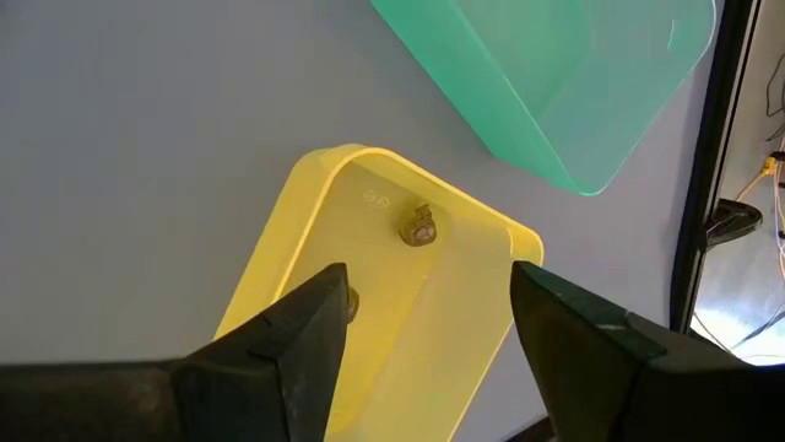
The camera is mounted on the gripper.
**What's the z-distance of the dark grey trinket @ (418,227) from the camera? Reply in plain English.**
Close to 8.8 inches.

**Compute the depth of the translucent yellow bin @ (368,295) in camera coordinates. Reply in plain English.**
Maybe 9.4 inches.

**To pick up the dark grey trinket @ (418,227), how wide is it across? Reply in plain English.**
It's about 0.8 inches across.

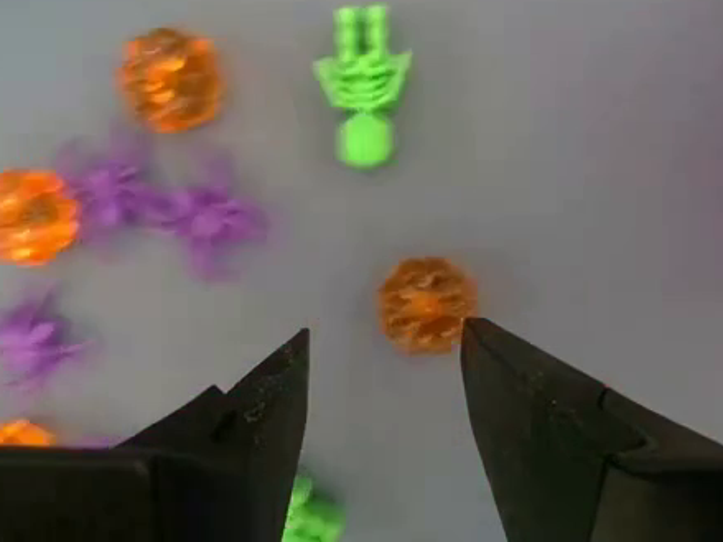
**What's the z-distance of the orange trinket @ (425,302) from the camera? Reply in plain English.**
Close to 4.9 inches.

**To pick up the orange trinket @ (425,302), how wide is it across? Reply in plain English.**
It's about 0.9 inches across.

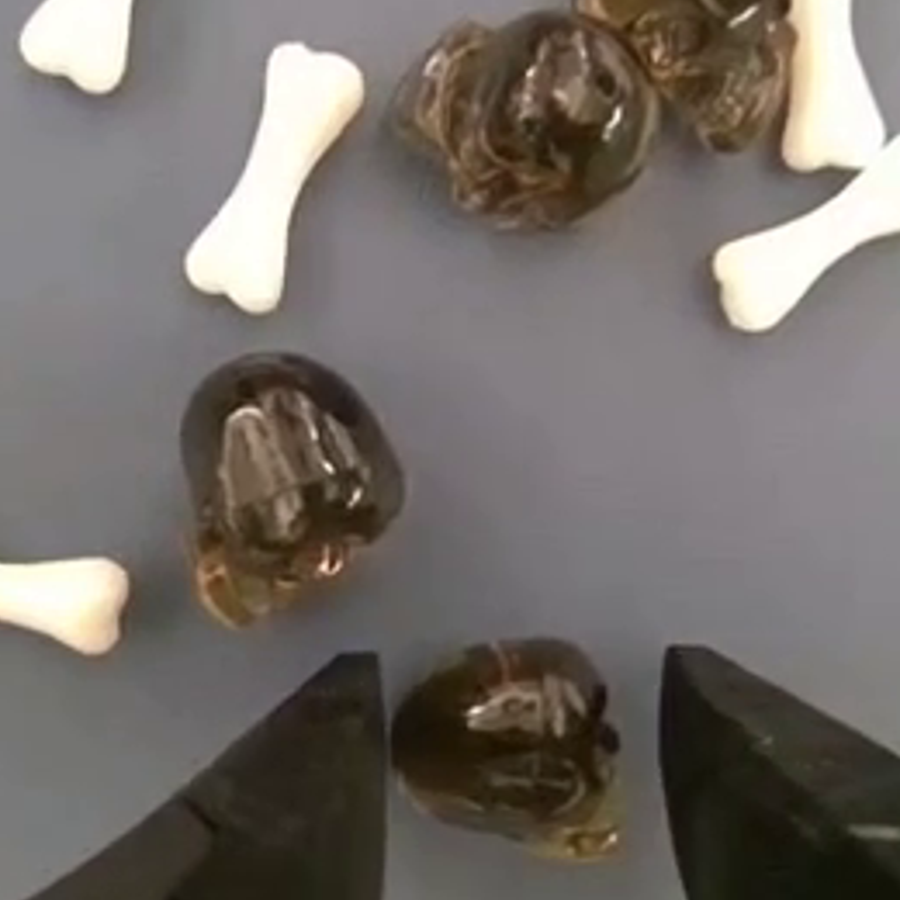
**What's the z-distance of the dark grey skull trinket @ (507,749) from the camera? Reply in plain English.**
Close to 4.0 inches.

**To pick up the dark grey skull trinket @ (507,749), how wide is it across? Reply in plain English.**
It's about 0.8 inches across.

